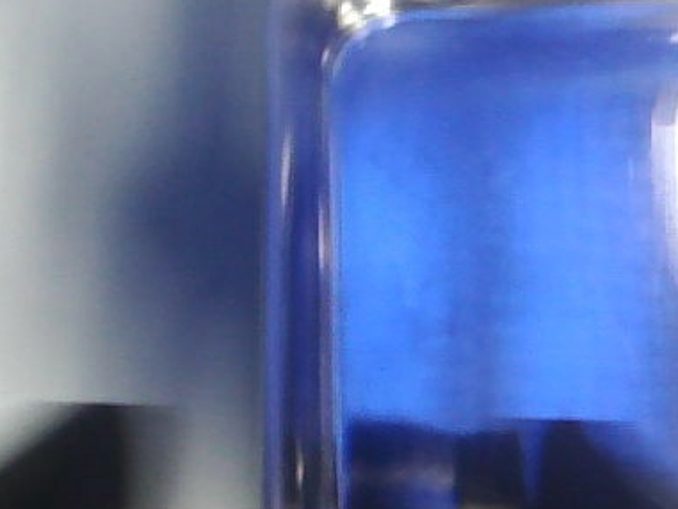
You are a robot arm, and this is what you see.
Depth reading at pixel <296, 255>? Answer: 16.2 centimeters
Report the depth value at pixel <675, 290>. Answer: 16.2 centimeters
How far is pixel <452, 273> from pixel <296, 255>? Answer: 2.9 centimeters
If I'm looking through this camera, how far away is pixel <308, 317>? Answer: 16.1 centimeters
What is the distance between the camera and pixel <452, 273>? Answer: 16.3 centimeters
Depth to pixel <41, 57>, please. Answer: 17.1 centimeters
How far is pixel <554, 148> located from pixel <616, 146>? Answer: 1.1 centimeters
